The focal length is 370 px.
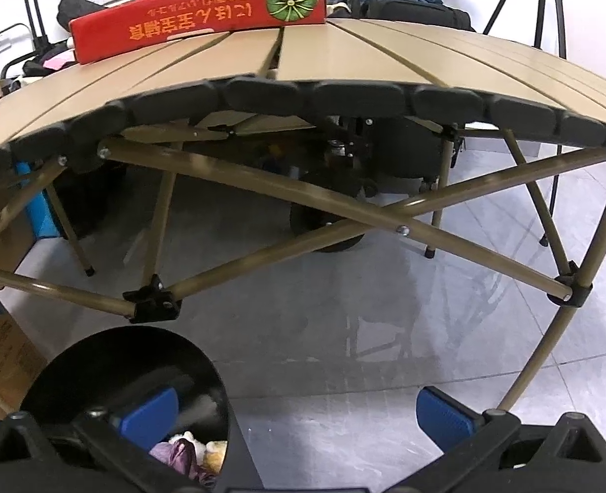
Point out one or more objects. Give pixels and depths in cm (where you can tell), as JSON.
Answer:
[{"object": "red box", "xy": [198, 28], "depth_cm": 38.4}, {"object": "table", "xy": [396, 60]}]

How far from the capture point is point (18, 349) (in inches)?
20.87

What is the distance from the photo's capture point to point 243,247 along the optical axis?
0.868 meters

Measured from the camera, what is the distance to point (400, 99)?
11.2 centimetres

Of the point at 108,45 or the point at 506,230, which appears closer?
the point at 108,45

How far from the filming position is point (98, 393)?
335 millimetres

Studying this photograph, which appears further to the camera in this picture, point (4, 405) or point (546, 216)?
point (4, 405)

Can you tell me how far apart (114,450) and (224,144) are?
1352mm

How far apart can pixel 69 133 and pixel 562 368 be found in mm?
777

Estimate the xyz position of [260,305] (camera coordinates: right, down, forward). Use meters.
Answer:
(-0.085, 0.116, 0.716)

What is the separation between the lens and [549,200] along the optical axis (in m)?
1.040

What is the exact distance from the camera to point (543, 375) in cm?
54.1

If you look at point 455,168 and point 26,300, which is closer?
point 26,300

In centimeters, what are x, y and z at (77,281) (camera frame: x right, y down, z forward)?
(-57.4, 7.0, 80.8)

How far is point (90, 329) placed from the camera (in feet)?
2.239

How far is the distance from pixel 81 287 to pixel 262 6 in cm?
75.7

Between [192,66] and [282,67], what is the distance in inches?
2.16

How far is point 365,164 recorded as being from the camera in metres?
0.755
